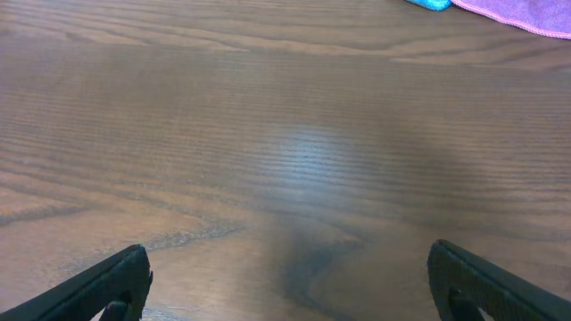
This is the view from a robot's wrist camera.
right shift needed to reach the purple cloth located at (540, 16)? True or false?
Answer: True.
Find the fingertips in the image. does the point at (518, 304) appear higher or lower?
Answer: Lower.
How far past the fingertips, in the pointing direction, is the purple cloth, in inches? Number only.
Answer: 10.1
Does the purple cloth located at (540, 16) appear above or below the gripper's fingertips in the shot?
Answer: Above.
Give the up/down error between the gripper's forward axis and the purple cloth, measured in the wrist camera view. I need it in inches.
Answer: up: 3.2
